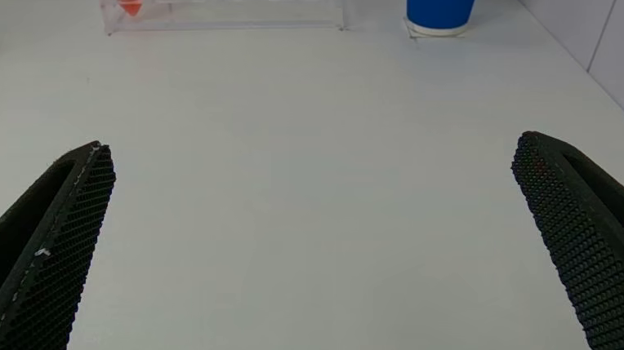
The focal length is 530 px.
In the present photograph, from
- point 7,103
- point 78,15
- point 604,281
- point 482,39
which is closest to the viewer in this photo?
point 604,281

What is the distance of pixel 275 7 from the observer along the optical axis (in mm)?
545

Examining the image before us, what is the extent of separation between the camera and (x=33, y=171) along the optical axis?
346mm

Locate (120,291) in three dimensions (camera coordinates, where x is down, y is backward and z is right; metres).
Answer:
(0.061, -0.269, -0.100)

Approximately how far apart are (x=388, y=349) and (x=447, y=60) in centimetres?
30.5

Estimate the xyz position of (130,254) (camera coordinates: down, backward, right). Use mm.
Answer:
(45, -290, -102)

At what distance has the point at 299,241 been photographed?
301mm

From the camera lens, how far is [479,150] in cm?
37.4

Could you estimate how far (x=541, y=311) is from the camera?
0.27m

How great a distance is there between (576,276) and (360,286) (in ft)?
0.59

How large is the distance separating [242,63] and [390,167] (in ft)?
0.61

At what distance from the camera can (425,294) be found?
0.28 m

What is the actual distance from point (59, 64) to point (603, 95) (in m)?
0.46

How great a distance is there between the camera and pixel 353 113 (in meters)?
0.41

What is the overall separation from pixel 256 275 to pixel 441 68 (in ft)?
0.90

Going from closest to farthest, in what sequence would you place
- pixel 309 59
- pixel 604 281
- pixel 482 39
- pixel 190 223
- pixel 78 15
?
1. pixel 604 281
2. pixel 190 223
3. pixel 309 59
4. pixel 482 39
5. pixel 78 15

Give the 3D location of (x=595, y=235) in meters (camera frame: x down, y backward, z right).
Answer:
(0.011, -0.097, 0.050)

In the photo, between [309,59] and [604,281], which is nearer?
[604,281]

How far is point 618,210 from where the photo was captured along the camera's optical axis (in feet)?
0.33

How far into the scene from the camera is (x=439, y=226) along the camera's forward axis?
314 mm

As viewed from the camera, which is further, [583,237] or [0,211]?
[0,211]

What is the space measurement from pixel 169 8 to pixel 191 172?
261 mm

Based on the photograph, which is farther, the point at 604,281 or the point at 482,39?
the point at 482,39
